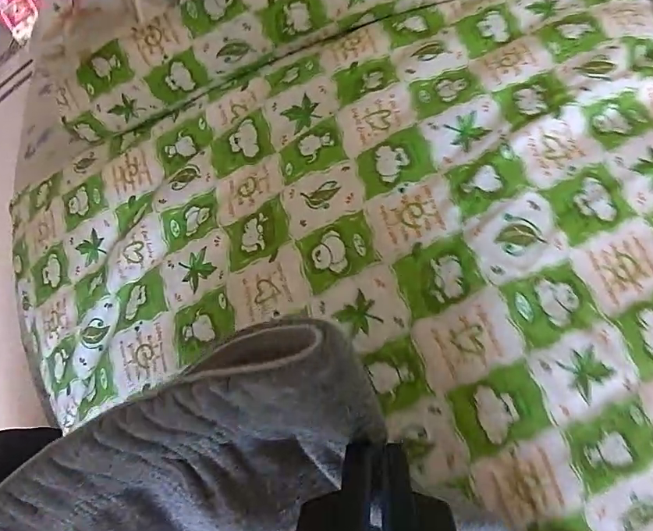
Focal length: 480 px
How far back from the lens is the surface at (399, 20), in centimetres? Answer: Somewhere near 31.2 centimetres.
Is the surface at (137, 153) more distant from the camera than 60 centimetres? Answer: no
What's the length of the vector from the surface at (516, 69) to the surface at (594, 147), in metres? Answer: They're about 0.072 metres apart.
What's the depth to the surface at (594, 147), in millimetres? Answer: 233 millimetres from the camera.
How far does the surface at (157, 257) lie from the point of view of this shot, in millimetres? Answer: It's about 311 millimetres away.
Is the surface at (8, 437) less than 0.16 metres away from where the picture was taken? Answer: no
